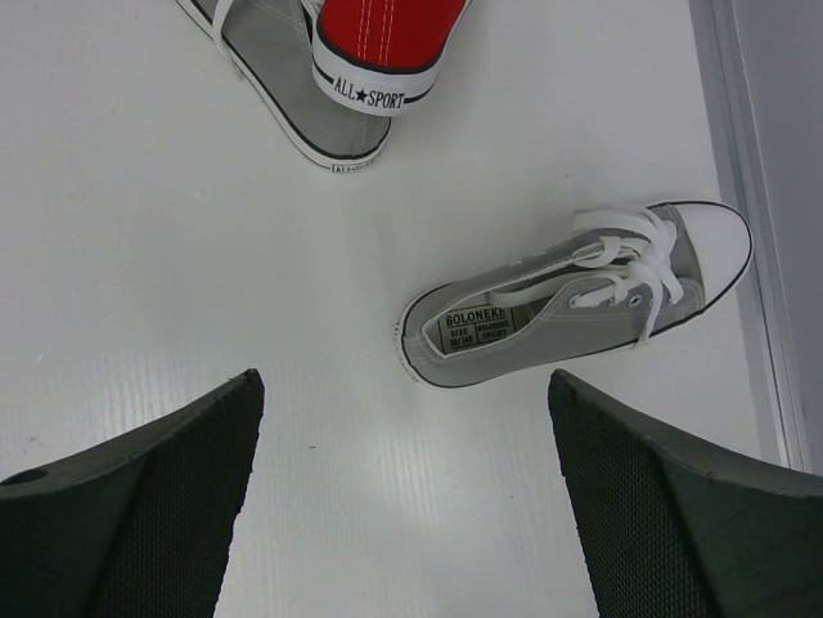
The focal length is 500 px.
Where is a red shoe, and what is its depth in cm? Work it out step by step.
Position in the image: (378, 48)
Opposite edges: (314, 57), (443, 57)
Size in pixels = 443 − 314 = 129 px
True size ≈ 6.3 cm
Distance from the camera = focal length × true size / size in pixels = 500 × 6.3 / 129 = 24.4 cm
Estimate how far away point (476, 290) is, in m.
0.276
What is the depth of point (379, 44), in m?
0.223
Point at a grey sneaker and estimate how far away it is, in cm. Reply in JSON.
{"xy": [641, 271], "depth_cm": 27.9}
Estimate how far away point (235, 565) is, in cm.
30.1
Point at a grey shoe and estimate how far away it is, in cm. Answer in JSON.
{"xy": [264, 35], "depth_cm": 29.8}
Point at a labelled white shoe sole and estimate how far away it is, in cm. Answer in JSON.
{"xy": [378, 90], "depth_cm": 23.9}
